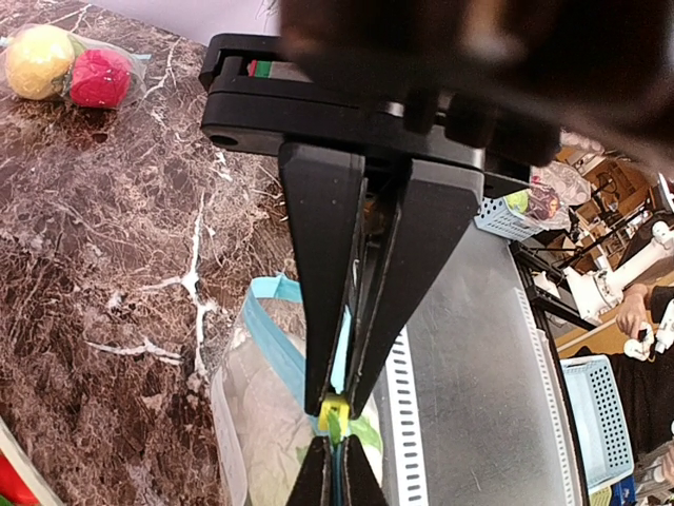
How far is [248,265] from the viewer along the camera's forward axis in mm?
325

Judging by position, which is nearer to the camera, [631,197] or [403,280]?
[403,280]

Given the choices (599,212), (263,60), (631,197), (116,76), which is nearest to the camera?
(263,60)

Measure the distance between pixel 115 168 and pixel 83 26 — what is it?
0.290 meters

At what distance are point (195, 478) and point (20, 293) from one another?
0.179 m

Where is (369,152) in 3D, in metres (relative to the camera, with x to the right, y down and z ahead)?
(0.010, -0.024, 0.083)

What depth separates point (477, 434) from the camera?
1.207 ft

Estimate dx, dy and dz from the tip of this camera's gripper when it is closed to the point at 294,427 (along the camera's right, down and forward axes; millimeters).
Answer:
(-13, 2, 16)

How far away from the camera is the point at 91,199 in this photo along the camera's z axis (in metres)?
0.262

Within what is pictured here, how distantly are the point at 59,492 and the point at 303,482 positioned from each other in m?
0.202

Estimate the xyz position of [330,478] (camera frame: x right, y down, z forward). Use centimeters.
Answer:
(0.0, 5.3, 7.5)

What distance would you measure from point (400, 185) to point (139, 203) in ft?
0.910

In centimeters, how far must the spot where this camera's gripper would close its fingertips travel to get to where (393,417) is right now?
25.6

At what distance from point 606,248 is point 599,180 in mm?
1013

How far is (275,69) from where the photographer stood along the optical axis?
0.081m

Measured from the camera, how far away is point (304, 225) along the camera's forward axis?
0.278 ft

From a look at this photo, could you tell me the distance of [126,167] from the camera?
300 millimetres

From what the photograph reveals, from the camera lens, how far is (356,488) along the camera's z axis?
0.064 metres

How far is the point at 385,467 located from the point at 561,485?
38.5 cm

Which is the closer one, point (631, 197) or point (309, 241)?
point (309, 241)

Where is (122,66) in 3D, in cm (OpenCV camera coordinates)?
(-20.4, -18.6, 28.6)

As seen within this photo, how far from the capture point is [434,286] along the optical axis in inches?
18.53

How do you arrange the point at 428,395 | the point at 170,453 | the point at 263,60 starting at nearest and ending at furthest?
the point at 263,60 → the point at 170,453 → the point at 428,395

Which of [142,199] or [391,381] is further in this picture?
[391,381]

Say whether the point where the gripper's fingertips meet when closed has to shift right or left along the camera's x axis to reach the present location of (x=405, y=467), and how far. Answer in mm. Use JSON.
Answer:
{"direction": "right", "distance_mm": 71}

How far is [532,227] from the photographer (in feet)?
2.204

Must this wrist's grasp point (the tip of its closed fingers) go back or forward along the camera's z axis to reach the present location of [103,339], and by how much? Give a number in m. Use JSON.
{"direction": "forward", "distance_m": 0.124}
